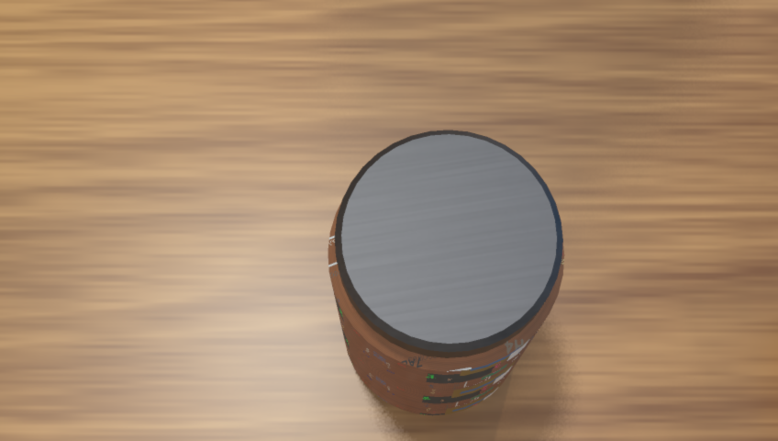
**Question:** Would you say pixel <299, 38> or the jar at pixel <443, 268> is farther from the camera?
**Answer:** pixel <299, 38>

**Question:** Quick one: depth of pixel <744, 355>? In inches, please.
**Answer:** 18.9in

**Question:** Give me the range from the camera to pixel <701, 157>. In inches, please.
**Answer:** 19.7in

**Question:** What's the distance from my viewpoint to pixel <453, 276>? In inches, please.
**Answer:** 13.4in

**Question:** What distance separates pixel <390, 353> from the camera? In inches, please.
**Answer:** 14.0in

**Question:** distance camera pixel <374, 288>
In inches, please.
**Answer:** 13.4in

